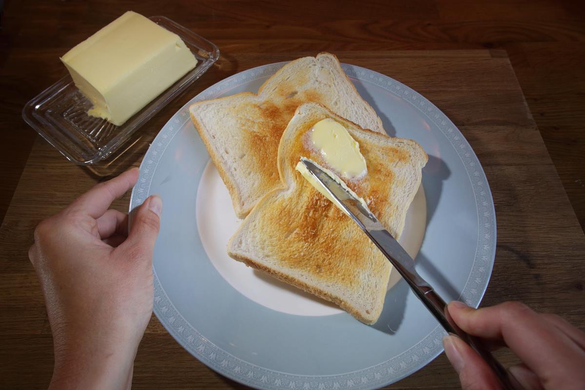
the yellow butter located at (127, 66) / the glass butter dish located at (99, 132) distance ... 0.059 meters
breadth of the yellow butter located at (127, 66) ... 0.072 meters
